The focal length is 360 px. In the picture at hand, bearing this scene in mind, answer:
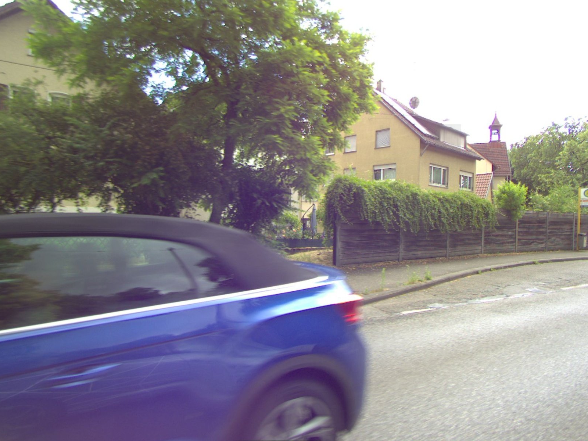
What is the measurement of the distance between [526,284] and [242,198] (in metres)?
7.63

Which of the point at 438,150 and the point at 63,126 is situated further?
the point at 438,150

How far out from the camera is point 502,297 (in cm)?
776

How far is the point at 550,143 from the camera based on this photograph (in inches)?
2423

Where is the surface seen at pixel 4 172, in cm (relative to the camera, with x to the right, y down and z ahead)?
(-474, -75, 574)

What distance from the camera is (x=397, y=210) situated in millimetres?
11664

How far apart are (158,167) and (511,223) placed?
58.5 feet

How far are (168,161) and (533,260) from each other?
47.2 feet

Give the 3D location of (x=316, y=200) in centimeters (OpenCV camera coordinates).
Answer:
(69, -60, 1117)

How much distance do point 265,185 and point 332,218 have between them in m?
2.42

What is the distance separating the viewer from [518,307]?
684 cm

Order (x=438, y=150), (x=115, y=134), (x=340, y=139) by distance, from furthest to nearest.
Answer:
1. (x=438, y=150)
2. (x=340, y=139)
3. (x=115, y=134)

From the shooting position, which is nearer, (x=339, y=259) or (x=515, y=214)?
(x=339, y=259)

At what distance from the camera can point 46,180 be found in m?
6.13

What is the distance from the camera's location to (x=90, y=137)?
6173 mm

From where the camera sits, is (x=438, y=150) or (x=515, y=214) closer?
(x=515, y=214)

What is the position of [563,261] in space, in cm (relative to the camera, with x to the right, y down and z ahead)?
(1060, 155, 1464)

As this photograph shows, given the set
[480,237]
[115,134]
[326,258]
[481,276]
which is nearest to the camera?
[326,258]

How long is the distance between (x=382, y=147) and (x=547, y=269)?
16.5 m

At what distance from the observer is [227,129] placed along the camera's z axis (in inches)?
226

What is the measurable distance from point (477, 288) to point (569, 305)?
1.84 m

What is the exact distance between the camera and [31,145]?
524 cm

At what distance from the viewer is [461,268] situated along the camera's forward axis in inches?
417
